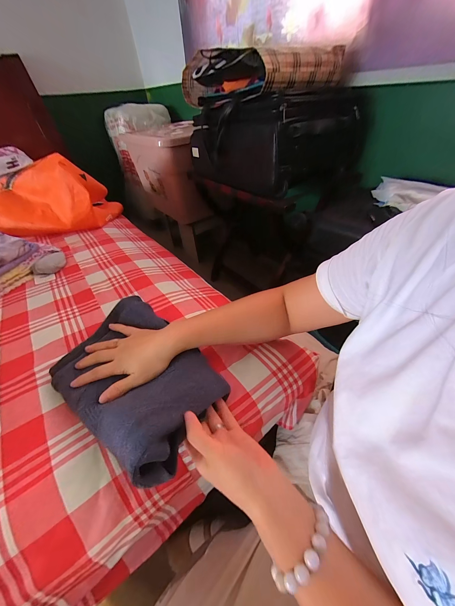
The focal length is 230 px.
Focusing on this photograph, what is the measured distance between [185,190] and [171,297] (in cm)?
90.1

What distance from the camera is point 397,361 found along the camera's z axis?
0.719 feet

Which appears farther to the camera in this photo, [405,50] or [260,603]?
[405,50]

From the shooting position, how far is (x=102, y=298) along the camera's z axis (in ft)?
1.85

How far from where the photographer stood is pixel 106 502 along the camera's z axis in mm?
301

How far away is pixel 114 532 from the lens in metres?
0.30

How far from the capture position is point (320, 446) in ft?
1.12

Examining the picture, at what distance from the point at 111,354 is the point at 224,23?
141.2cm

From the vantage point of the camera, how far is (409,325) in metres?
0.22

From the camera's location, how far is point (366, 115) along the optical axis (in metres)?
0.72

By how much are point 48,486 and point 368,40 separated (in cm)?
118.4

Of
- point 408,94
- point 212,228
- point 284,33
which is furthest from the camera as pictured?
point 212,228

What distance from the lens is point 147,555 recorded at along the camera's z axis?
36.5 centimetres

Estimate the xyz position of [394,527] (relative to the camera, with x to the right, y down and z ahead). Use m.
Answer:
(0.132, 0.178, 0.183)

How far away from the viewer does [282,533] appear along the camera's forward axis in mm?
220

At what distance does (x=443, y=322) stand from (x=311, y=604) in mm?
277

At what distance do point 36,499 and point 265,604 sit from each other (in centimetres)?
31.1

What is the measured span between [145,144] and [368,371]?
1280 millimetres

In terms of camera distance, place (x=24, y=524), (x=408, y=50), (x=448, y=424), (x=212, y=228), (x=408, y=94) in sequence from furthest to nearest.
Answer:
(x=212, y=228), (x=408, y=94), (x=408, y=50), (x=24, y=524), (x=448, y=424)

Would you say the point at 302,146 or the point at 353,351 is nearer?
the point at 353,351

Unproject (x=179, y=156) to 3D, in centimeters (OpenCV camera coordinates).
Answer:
(-21.3, -65.2, 103.1)

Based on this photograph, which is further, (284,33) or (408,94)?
(284,33)

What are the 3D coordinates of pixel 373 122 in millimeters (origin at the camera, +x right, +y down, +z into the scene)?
(471, -584, 746)
